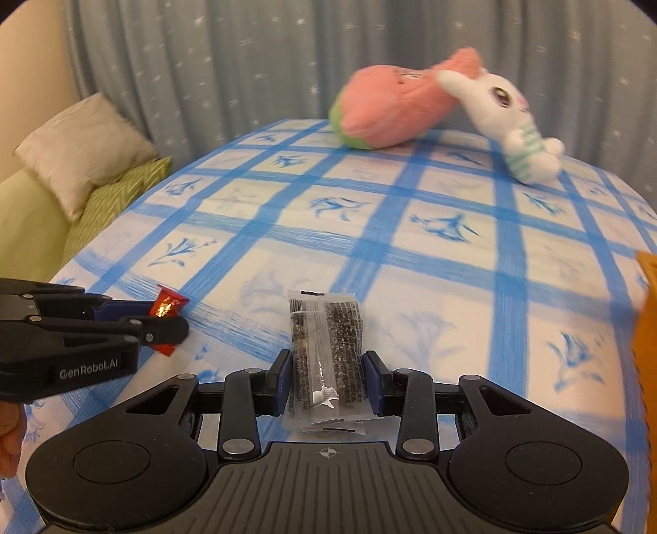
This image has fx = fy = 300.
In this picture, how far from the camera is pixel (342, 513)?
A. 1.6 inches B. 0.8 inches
A
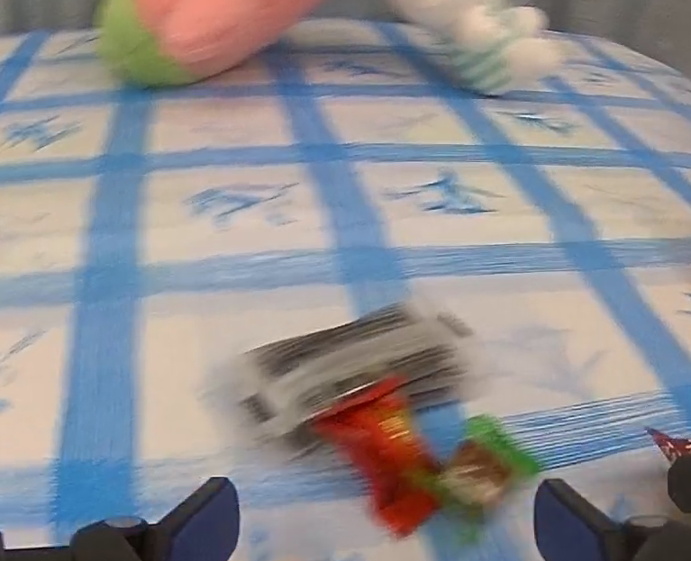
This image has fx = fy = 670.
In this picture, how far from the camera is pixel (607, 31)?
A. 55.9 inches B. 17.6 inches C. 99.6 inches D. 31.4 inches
D
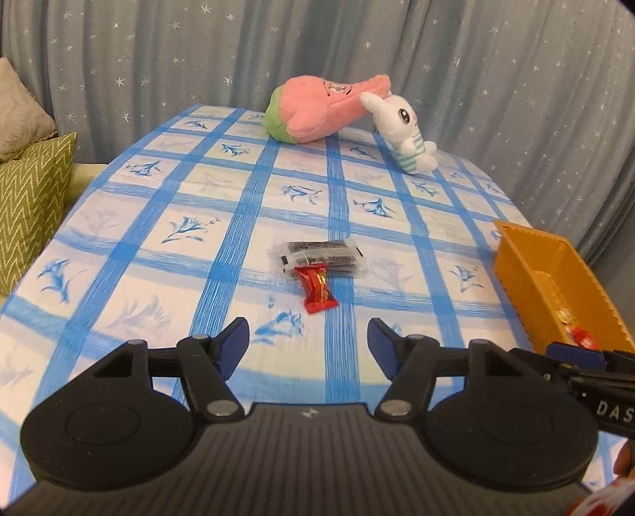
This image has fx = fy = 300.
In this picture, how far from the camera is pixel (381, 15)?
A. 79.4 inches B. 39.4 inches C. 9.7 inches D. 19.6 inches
D
